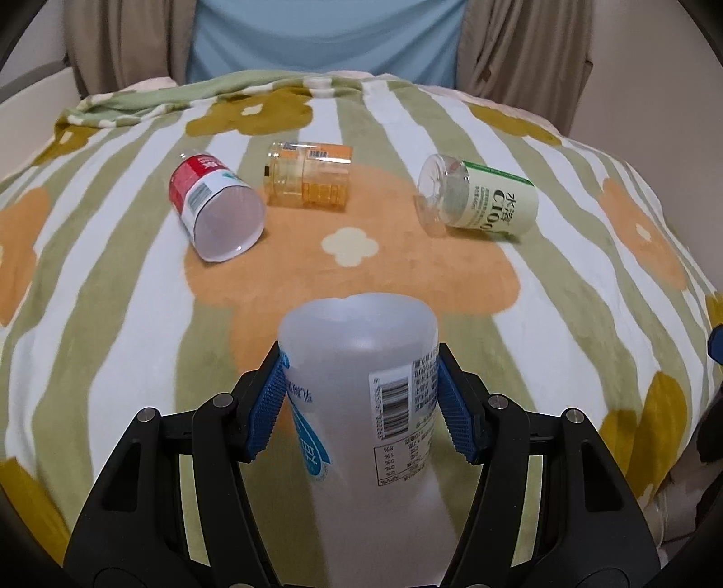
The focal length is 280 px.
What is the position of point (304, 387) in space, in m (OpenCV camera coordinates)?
(-0.017, 0.032, 0.081)

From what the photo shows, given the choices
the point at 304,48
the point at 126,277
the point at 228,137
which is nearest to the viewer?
the point at 126,277

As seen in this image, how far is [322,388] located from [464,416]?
0.137ft

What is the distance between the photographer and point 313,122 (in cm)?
38.5

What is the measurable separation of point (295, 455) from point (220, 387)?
5.2cm

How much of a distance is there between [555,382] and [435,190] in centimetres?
16.4

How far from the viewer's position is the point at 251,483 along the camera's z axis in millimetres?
99

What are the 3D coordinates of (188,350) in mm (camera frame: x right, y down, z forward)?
(-98, 38, 137)

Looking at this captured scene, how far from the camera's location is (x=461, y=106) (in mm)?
487

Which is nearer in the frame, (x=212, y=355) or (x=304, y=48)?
(x=212, y=355)

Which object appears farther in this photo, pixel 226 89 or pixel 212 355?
pixel 226 89

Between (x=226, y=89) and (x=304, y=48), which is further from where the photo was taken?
(x=304, y=48)

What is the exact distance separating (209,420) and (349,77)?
26.63 inches

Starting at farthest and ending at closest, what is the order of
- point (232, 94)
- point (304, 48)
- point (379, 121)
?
point (304, 48), point (232, 94), point (379, 121)

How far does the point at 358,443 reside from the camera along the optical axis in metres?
0.08

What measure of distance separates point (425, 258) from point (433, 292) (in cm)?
3.3

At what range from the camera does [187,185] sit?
18.0 centimetres

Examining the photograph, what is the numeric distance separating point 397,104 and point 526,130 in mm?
290

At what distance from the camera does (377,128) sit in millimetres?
385

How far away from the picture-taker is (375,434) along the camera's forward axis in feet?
0.26

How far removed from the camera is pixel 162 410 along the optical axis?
0.11m

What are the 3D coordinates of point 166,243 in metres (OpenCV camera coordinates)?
(-0.159, -0.033, 0.192)

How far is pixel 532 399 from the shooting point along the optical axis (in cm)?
12.0
